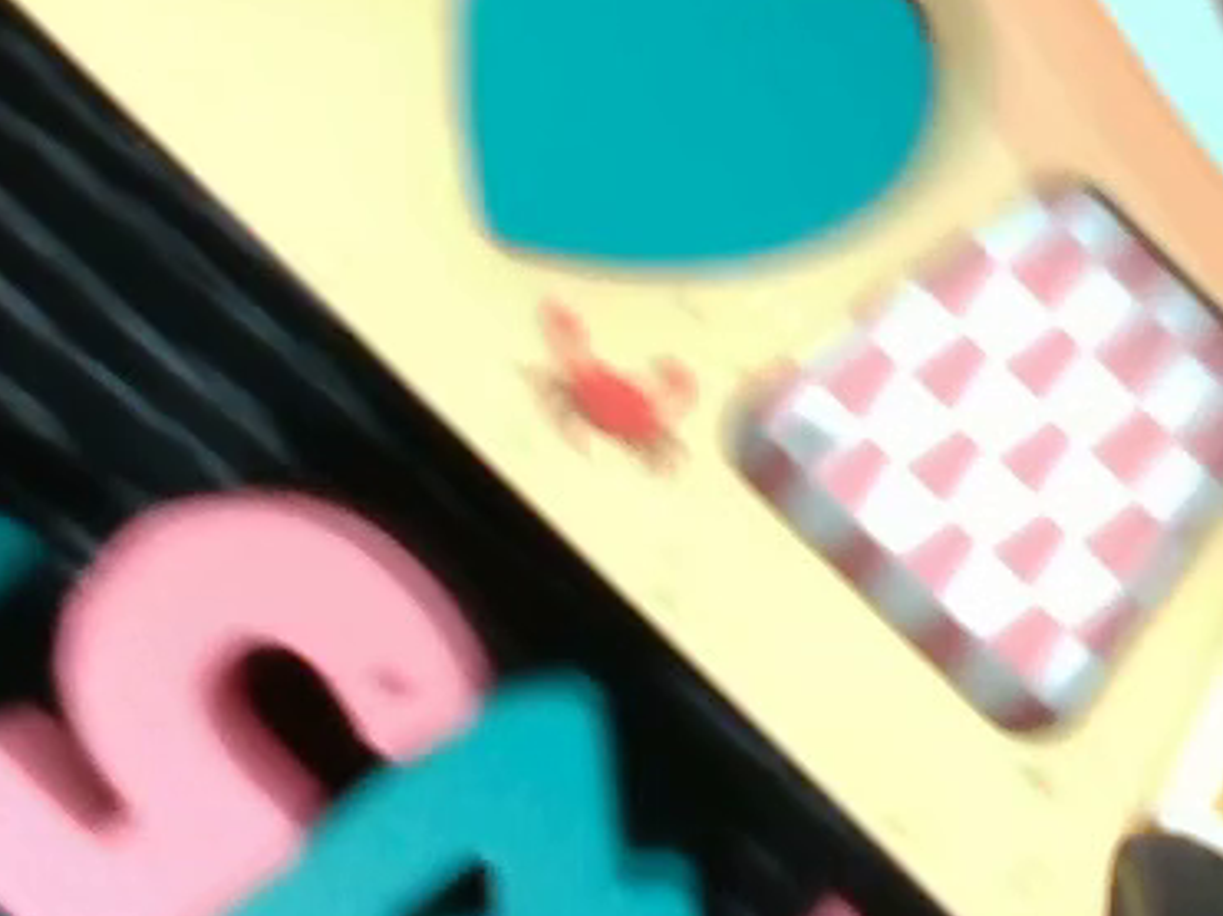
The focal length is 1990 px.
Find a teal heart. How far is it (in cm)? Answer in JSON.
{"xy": [700, 84], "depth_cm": 14.7}
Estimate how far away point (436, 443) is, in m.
0.159
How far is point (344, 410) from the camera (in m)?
0.159
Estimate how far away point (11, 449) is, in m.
0.160
